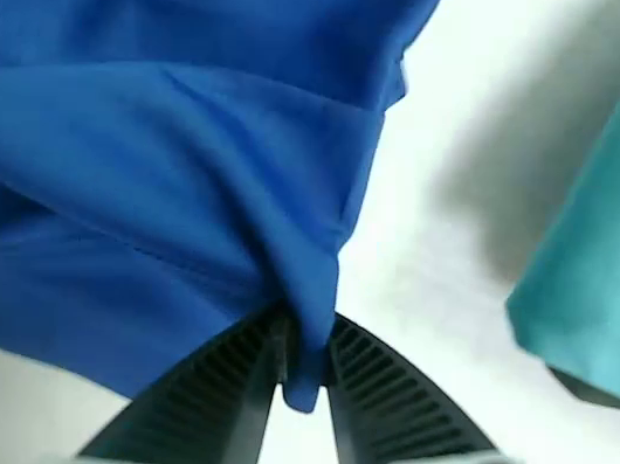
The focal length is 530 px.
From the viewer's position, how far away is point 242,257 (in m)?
0.158

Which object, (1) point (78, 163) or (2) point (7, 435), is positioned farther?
(2) point (7, 435)

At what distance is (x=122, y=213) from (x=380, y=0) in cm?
10.4

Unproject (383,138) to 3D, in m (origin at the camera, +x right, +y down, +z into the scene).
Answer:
(0.026, -0.034, 0.189)

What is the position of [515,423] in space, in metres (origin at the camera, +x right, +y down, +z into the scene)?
(0.086, 0.080, 0.217)

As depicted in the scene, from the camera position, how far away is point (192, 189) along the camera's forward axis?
0.160 m

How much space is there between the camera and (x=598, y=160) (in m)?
0.148

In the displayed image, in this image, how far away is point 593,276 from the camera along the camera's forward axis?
0.447ft

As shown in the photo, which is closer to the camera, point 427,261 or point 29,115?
point 29,115

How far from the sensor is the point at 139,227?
159 millimetres

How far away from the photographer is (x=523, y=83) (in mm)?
184

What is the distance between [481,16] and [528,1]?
0.64 inches

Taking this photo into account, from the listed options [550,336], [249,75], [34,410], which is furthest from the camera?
[34,410]

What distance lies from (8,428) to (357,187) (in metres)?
0.177

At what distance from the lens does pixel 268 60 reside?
0.574 feet

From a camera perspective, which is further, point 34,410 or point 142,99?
point 34,410

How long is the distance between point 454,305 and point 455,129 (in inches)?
2.67

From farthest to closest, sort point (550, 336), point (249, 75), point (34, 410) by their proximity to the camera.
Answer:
point (34, 410)
point (249, 75)
point (550, 336)

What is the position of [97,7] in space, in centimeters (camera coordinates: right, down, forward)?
(-6.8, -7.2, 17.4)

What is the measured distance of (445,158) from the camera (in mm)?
190

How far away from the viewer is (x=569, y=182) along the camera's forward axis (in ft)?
0.627

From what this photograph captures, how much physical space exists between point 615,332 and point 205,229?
0.116m

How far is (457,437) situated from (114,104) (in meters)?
0.132
